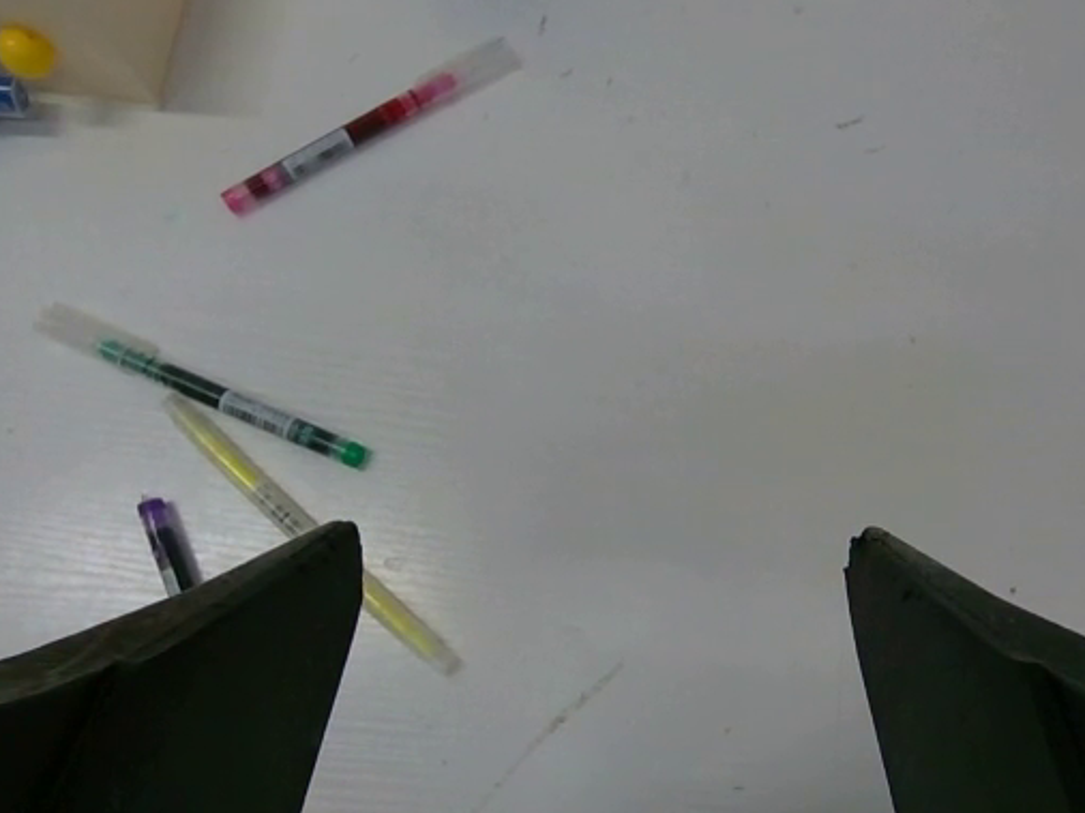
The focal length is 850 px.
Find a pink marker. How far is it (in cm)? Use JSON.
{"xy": [489, 61], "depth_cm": 38.1}
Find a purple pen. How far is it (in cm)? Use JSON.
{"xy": [155, 511], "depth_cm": 31.8}
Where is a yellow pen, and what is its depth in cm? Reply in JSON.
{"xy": [217, 447], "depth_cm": 32.7}
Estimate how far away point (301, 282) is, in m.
0.349
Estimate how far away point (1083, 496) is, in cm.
34.6
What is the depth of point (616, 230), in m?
0.363
